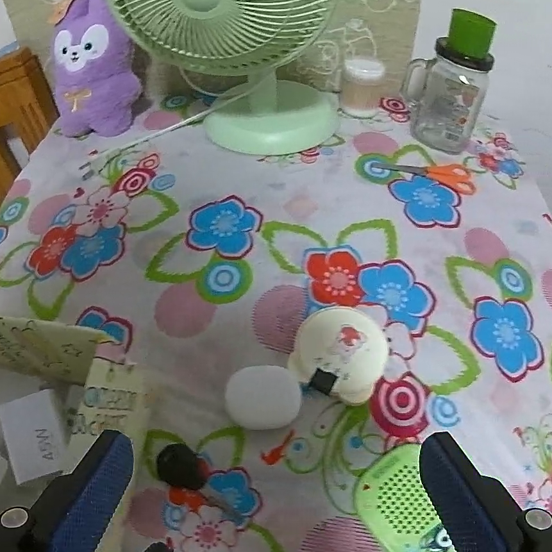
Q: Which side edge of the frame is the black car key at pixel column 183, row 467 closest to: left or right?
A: left
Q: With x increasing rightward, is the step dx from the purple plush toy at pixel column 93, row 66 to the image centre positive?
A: yes
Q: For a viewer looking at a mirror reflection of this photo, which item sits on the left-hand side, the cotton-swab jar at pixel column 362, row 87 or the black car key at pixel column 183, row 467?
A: the cotton-swab jar
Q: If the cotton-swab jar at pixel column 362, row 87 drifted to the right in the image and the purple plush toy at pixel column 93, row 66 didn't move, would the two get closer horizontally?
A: no
